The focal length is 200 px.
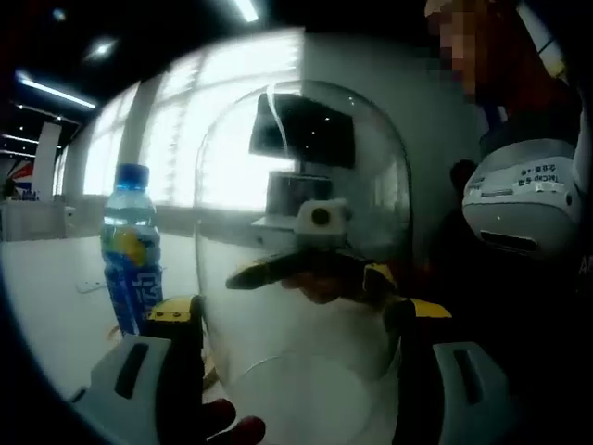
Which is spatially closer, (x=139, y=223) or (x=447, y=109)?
(x=139, y=223)

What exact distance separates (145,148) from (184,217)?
1143 mm

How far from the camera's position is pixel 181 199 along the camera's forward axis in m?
1.534

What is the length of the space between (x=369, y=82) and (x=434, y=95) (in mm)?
539

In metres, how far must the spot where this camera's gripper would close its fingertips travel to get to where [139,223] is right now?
0.150

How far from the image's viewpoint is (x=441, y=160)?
1044 millimetres

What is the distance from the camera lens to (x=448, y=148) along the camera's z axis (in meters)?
1.029

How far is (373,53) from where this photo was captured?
1167 millimetres

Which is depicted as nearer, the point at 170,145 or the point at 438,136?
the point at 438,136

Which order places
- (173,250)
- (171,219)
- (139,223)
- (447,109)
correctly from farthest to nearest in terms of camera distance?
(171,219) > (447,109) > (173,250) > (139,223)

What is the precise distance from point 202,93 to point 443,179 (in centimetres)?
225.6

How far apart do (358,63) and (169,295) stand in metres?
1.826

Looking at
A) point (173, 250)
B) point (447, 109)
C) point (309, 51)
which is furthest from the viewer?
point (309, 51)

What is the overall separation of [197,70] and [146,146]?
1.071 meters

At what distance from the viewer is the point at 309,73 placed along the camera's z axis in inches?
50.93

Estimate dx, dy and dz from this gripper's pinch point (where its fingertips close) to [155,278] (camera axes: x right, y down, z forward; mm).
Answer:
(-138, 11, 19)

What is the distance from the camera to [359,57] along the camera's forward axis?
1.199 meters

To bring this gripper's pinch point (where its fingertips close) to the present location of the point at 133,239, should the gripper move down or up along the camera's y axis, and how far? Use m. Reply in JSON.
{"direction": "up", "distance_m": 0.029}

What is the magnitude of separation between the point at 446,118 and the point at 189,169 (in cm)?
216.8

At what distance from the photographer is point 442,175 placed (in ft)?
3.414

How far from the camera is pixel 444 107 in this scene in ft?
3.378

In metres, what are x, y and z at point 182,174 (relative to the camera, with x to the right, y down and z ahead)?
(-1.083, -0.368, 1.537)

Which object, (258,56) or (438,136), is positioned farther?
(258,56)

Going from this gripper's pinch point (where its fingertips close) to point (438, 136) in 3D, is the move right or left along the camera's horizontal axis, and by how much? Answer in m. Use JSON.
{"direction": "right", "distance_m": 0.972}

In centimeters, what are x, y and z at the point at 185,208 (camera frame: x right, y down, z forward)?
(-101.9, -6.0, 151.9)

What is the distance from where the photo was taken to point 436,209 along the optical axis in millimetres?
1051

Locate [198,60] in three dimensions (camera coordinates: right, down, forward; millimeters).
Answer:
(-1249, -1880, 1579)
